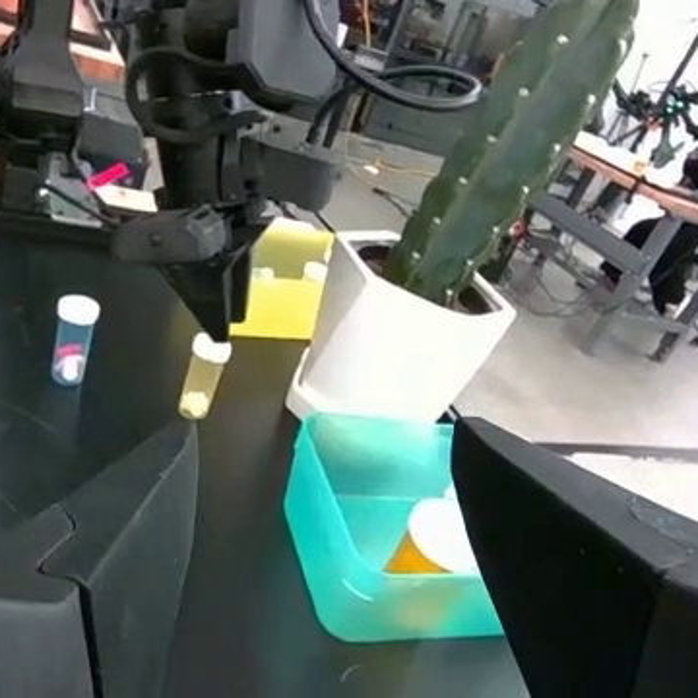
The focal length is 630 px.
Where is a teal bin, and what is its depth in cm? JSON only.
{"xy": [371, 466], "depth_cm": 42.9}
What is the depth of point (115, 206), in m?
0.696
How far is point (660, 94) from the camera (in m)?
3.384
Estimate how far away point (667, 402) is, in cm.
281.9
